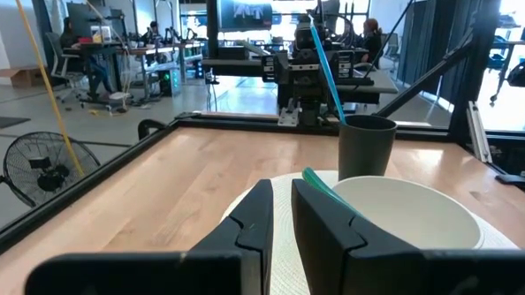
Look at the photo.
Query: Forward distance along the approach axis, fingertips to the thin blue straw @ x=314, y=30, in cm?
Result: ~37.4 cm
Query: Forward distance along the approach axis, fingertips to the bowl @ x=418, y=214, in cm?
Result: ~19.2 cm
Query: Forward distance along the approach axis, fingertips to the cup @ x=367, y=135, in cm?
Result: ~25.6 cm
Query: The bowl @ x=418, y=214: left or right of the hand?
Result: right
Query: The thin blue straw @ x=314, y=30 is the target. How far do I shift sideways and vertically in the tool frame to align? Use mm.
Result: 83 mm right, 63 mm up
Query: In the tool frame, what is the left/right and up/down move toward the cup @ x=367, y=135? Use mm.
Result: 138 mm right, 67 mm down
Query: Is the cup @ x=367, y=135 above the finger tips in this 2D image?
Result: yes
